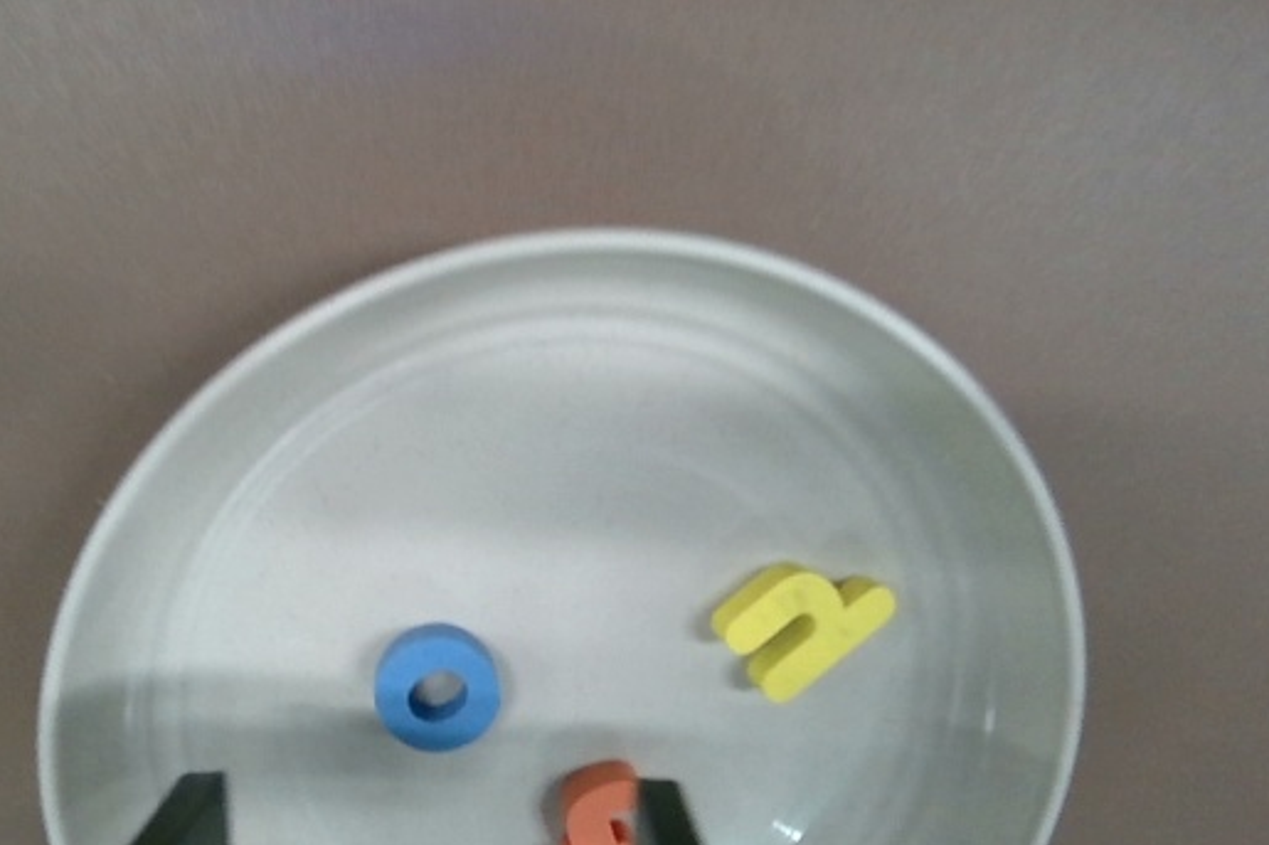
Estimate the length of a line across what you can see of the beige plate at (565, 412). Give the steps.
Actual size ≈ 19.0 cm
Opposite edges: (42, 799), (1050, 496)
Size in the image = √((1050 − 42)² + (799 − 496)²) = 1053 px
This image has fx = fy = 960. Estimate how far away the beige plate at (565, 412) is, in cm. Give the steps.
Depth = focal length × actual size ÷ size in the image = 960 × 19.0 ÷ 1053 = 17.3 cm
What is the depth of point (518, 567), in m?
0.19
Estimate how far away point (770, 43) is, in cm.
17.3
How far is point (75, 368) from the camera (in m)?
0.18
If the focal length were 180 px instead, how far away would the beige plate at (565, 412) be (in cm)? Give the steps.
Depth = focal length × actual size ÷ size in the image = 180 × 19.0 ÷ 1053 = 3.2 cm
